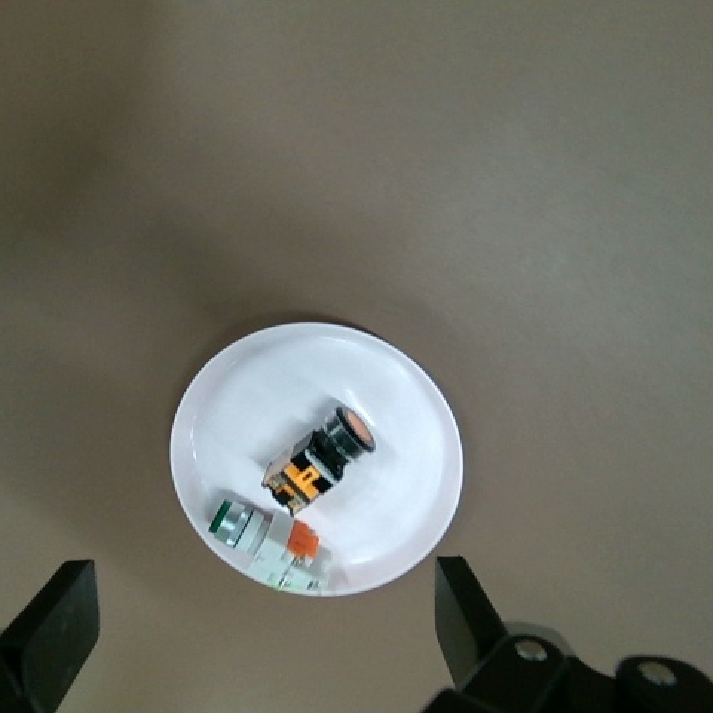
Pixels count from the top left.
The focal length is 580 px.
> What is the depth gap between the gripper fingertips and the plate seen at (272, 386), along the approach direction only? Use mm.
201
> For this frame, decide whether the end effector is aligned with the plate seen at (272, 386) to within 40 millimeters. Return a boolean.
True
